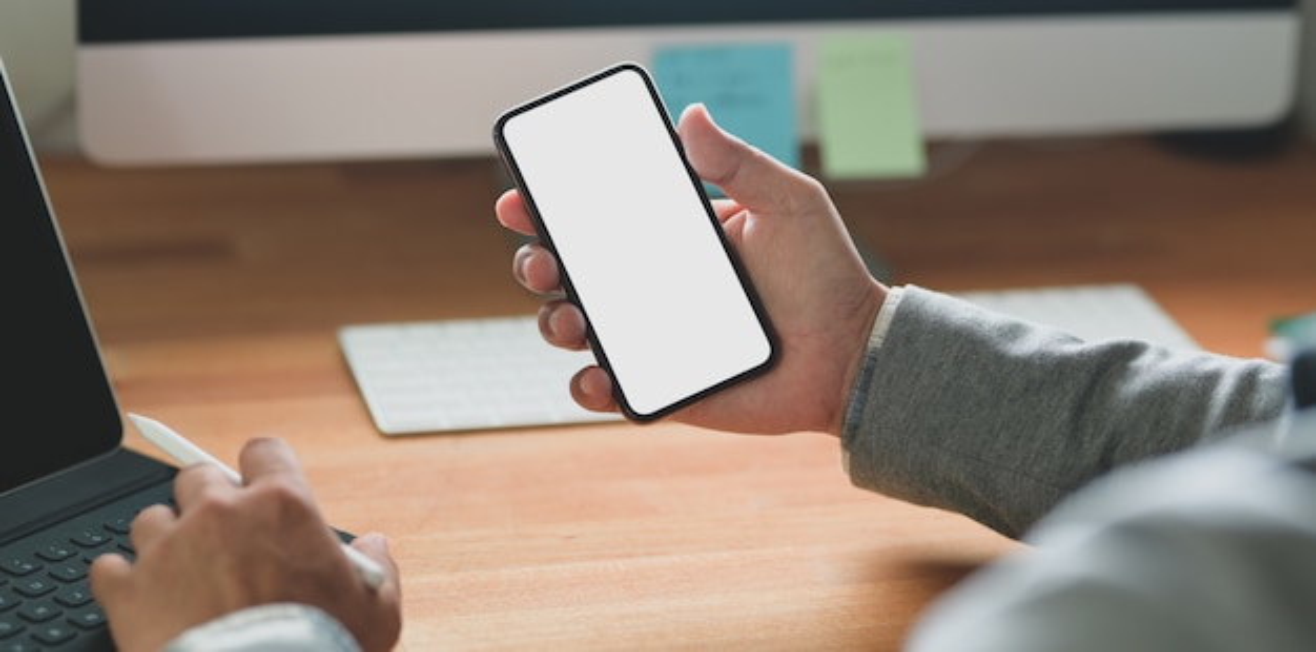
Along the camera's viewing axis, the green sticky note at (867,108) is 153cm out.
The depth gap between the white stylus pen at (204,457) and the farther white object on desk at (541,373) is 22cm.
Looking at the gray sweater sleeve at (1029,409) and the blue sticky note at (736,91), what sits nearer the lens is the gray sweater sleeve.
